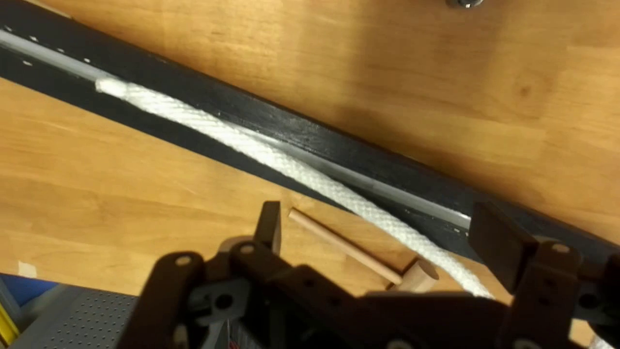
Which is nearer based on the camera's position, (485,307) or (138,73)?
(485,307)

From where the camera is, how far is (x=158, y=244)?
1.416ft

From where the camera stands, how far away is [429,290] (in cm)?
42.8

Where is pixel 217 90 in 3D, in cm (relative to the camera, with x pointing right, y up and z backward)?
(-7.8, 7.1, -29.5)

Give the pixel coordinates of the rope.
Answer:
[290, 166]

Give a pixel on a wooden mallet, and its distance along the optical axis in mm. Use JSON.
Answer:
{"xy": [344, 245], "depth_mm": 405}

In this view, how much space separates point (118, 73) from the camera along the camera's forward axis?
0.961ft

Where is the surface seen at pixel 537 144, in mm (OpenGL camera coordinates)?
(222, 32, -350)

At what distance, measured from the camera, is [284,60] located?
13.15 inches

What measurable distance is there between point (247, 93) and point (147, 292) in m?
0.228

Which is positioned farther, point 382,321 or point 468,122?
point 468,122

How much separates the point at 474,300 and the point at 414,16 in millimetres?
281

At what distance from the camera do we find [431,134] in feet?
1.159

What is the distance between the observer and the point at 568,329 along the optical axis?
0.075m

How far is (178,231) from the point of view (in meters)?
0.422

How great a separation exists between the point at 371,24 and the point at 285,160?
144 millimetres

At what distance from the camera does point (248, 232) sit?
416mm

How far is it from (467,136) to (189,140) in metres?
0.264

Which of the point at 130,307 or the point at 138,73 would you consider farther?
the point at 130,307
